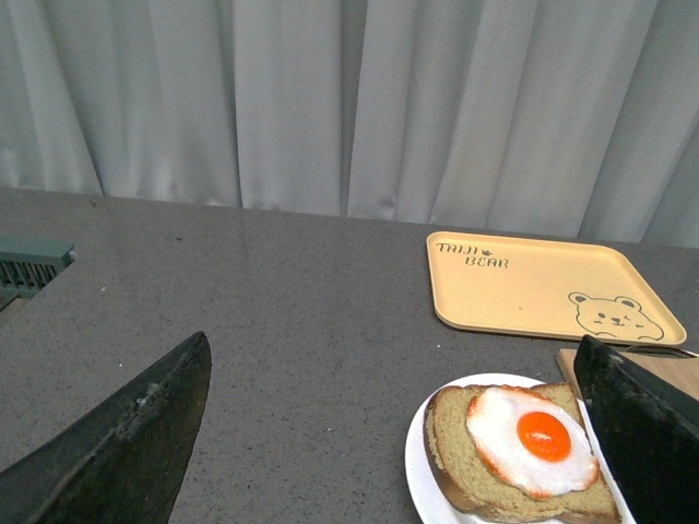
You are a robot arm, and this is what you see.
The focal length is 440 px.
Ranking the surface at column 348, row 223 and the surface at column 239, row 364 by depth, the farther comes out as the surface at column 348, row 223.
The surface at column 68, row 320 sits 51.3 centimetres from the camera.
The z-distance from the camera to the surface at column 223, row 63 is 66.0 centimetres.
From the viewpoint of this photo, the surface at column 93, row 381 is 43.8 centimetres away.
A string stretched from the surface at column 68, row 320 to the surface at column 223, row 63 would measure 42.5 centimetres.
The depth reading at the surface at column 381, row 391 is 44.6 centimetres.
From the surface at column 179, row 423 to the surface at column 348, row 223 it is 68.1 centimetres.
